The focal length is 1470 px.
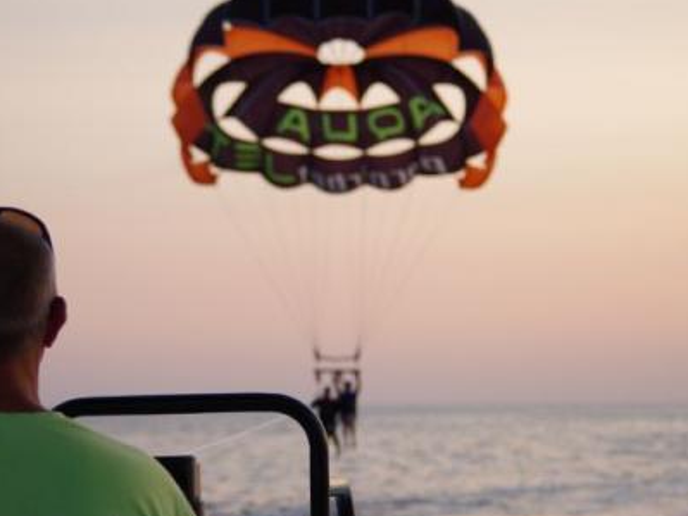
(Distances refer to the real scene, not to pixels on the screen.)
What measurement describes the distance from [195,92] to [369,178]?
8.43 ft

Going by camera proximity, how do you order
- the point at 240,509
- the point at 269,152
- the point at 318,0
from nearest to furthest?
the point at 318,0 < the point at 269,152 < the point at 240,509

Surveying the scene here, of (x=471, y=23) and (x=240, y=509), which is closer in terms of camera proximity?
(x=471, y=23)

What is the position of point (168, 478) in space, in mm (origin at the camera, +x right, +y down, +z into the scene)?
(-219, 275, 1814)

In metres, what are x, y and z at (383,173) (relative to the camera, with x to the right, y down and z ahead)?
(0.49, -1.05, 18.29)

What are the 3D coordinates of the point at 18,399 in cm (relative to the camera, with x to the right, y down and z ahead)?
(-39, 17, 176)

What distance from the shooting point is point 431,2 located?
1625 centimetres

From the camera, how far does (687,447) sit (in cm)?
6480

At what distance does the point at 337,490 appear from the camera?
113 inches

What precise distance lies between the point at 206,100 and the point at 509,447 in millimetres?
52533

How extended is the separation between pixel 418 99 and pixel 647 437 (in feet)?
217

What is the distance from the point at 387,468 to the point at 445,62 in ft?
116

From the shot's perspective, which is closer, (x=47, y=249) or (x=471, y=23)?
(x=47, y=249)

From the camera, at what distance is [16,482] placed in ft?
5.54

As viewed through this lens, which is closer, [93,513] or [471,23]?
[93,513]

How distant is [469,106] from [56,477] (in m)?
15.3

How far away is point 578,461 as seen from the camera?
55.5 meters

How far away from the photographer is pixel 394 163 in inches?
721

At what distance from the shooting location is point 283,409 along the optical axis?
2.64 meters

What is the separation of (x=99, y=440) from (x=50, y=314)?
0.59 feet

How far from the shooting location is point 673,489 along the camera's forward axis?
3853 centimetres

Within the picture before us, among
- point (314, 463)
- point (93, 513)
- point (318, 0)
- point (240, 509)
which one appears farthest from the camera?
point (240, 509)

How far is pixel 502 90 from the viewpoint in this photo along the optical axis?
17.1 metres
